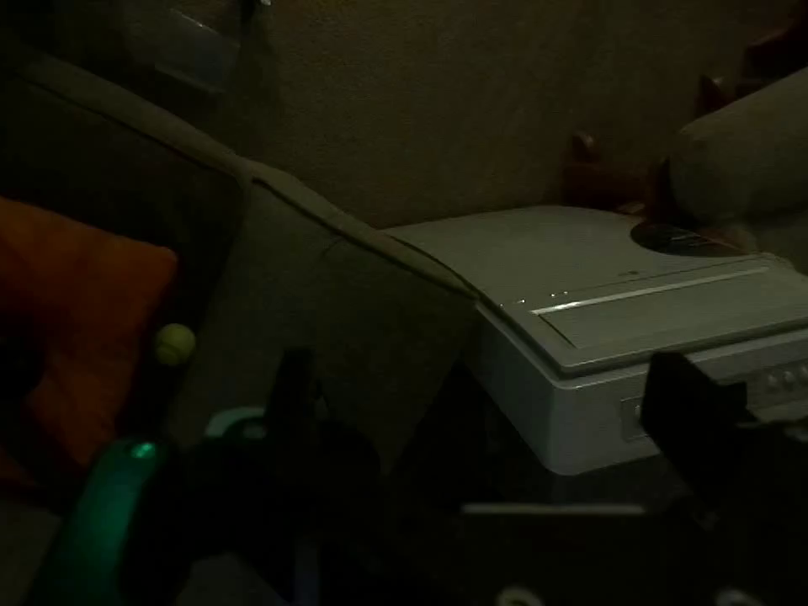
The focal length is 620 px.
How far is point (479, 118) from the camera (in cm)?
113.7
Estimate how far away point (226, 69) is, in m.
1.015
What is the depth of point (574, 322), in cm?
71.3
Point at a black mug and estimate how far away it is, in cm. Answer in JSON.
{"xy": [1, 366], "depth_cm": 73.6}
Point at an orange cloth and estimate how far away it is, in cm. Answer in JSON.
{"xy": [63, 269], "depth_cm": 77.5}
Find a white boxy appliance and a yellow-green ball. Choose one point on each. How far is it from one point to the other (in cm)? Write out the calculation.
White boxy appliance: pixel (550, 380), depth ~ 64.4 cm
Yellow-green ball: pixel (176, 344), depth ~ 84.8 cm
Offset in the image plane ~ 45.2 cm
Depth offset = 84.8 - 64.4 = 20.4 cm
Total distance = sqrt(offset in the image plane**2 + depth offset**2) = sqrt(45.2**2 + 20.4**2) = 49.6 cm
